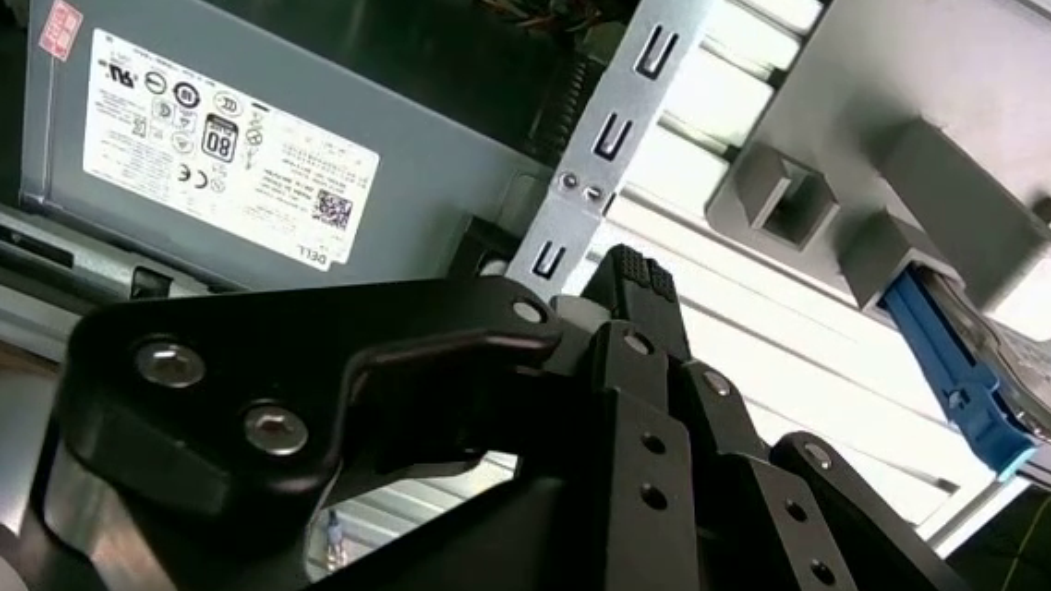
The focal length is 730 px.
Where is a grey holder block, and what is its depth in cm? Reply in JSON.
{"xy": [889, 244], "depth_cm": 34.4}
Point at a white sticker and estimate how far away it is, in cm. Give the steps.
Position in the image: (187, 143)
Endpoints: (89, 99), (359, 219)
Size in pixels = √((359 - 89)² + (219 - 99)²) = 295 px
True size ≈ 7.7 cm
Depth = focal length × true size / size in pixels = 730 × 7.7 / 295 = 19.1 cm
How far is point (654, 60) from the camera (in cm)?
16.8
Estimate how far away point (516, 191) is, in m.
0.203
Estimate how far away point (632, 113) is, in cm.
17.5
